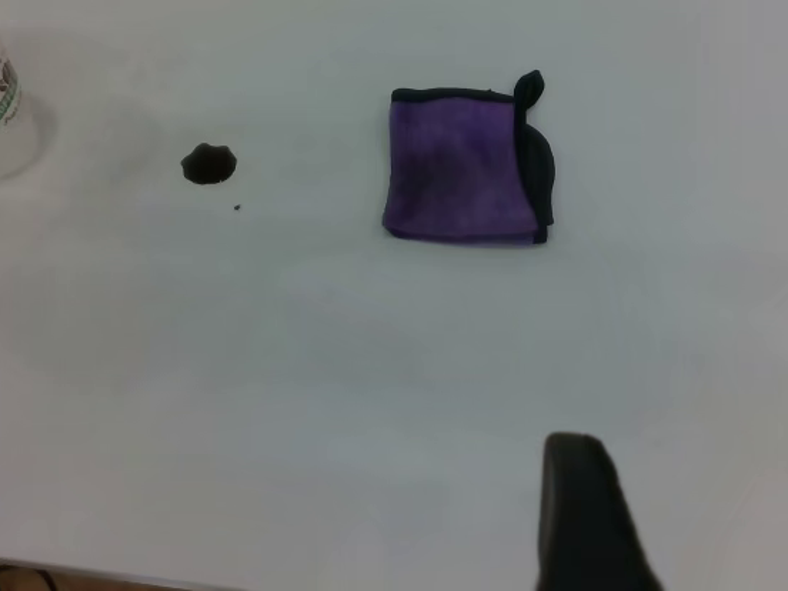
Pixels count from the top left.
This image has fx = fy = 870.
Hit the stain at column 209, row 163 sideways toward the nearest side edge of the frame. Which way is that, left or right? left
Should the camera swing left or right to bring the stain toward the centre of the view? left
